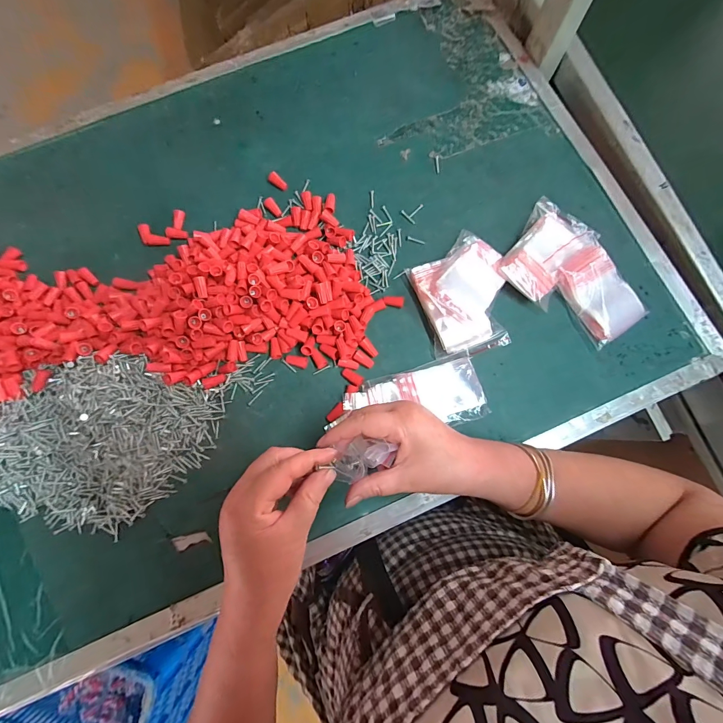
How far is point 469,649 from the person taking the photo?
0.213 metres

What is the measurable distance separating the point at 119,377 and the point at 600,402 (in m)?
0.486

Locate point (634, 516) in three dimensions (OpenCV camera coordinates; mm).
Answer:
(224, 127, 290)

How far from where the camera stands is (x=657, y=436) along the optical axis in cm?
48.2

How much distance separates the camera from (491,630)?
21.4 cm

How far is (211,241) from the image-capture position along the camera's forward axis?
390 millimetres

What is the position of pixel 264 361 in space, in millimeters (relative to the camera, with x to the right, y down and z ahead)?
(-105, 0, 380)

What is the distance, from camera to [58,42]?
5.496 feet

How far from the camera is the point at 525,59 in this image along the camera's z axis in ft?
1.495

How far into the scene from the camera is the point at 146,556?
0.346 meters

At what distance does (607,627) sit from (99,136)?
682 mm

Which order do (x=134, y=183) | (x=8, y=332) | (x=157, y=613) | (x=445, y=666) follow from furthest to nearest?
1. (x=134, y=183)
2. (x=8, y=332)
3. (x=157, y=613)
4. (x=445, y=666)

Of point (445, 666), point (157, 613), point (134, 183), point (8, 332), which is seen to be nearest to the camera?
point (445, 666)

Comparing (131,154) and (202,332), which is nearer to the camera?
(202,332)

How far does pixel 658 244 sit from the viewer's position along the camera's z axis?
39.5 centimetres

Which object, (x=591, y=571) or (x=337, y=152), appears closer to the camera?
(x=591, y=571)

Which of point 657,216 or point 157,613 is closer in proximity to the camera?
point 157,613

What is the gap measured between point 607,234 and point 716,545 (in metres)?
0.315

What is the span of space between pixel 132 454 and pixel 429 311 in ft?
1.087

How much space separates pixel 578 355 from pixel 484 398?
0.372 feet

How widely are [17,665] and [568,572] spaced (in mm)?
489

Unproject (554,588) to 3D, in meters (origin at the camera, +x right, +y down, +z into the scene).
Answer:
(0.117, 0.137, 0.213)

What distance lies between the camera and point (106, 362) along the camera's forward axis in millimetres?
351
